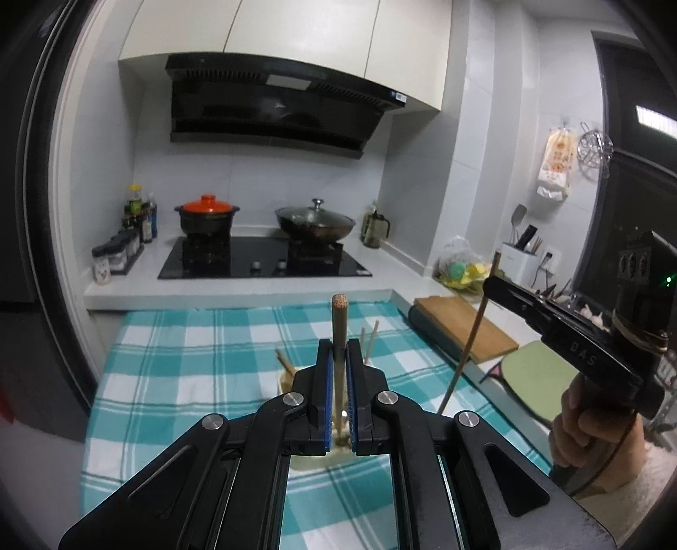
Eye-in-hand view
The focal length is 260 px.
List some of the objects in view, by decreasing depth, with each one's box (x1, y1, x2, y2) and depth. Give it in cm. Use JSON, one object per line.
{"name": "black gas stove", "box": [158, 236, 372, 279], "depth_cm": 89.9}
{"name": "white utensil holder", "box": [499, 243, 539, 287], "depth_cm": 80.9}
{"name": "black pot with orange lid", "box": [175, 195, 240, 239], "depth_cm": 77.1}
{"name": "wooden cutting board", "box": [415, 296, 519, 364], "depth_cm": 73.2}
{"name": "spice jar", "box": [128, 228, 140, 255], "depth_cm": 72.9}
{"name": "black range hood", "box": [166, 53, 407, 158], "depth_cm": 70.7}
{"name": "spice jar", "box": [118, 229, 136, 261], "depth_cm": 68.3}
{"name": "spice jar", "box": [107, 236, 127, 273], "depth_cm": 60.1}

